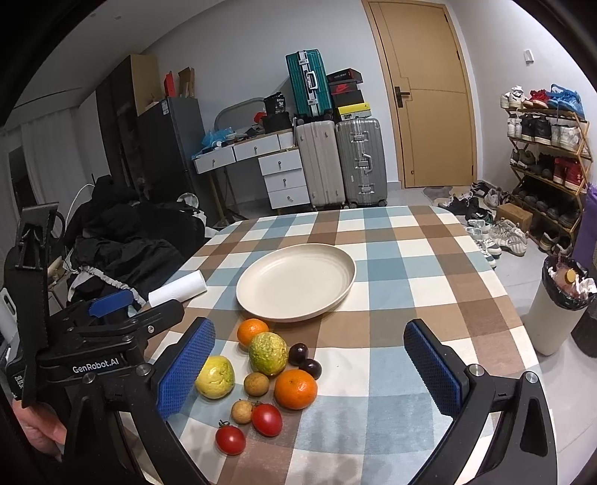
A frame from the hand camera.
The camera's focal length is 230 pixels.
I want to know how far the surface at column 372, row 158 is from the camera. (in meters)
1.592 meters.
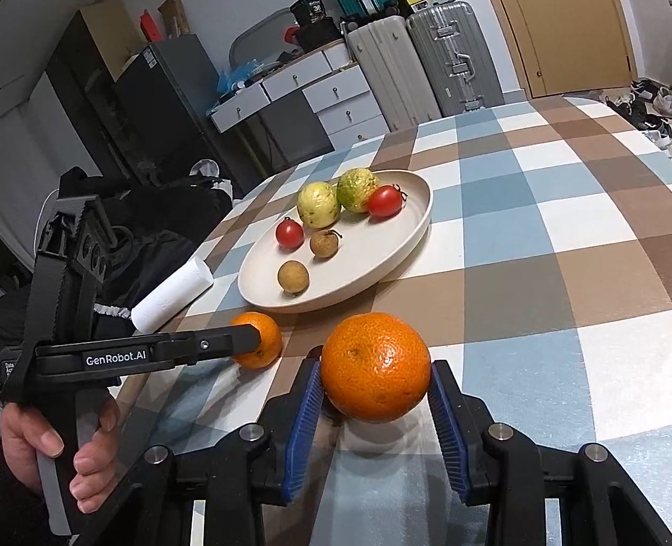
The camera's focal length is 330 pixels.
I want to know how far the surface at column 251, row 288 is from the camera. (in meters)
0.300 meters.
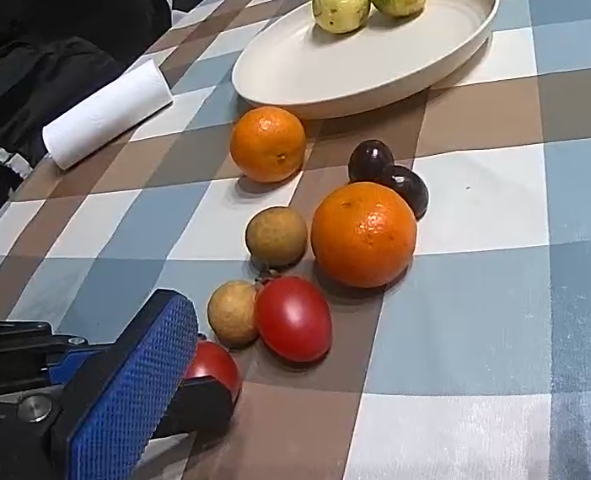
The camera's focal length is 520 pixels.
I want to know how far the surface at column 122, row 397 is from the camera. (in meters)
0.090 meters.
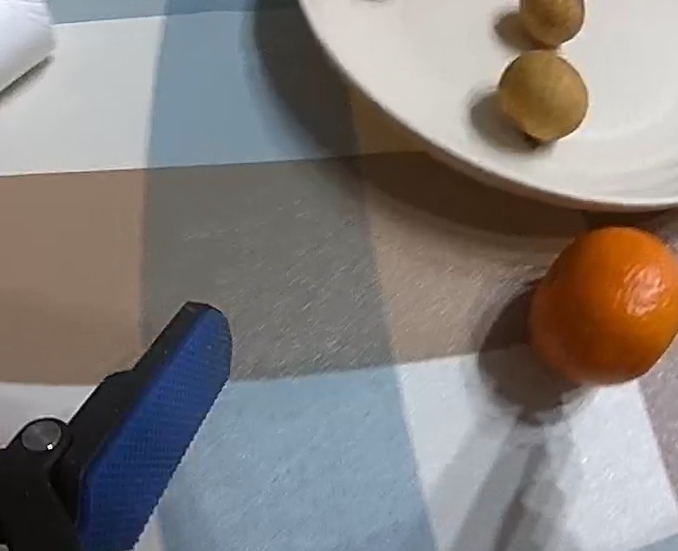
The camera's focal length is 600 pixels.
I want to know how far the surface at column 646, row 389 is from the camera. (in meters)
0.152 meters.
